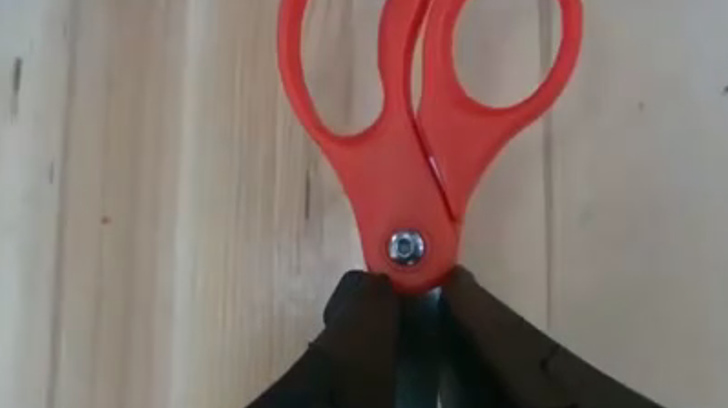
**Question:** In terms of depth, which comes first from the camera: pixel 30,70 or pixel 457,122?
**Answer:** Pixel 457,122.

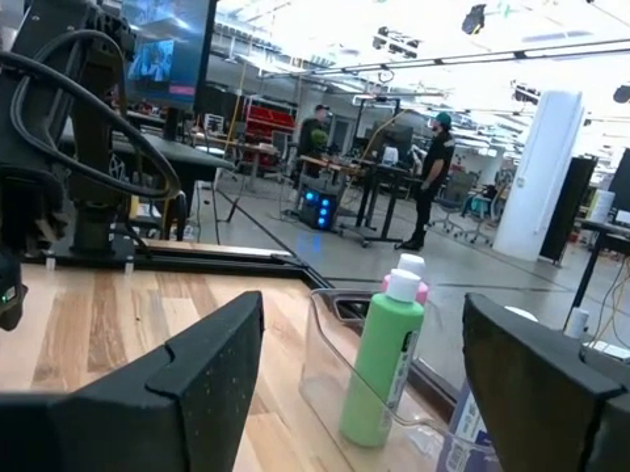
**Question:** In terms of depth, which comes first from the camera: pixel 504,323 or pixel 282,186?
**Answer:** Pixel 504,323.

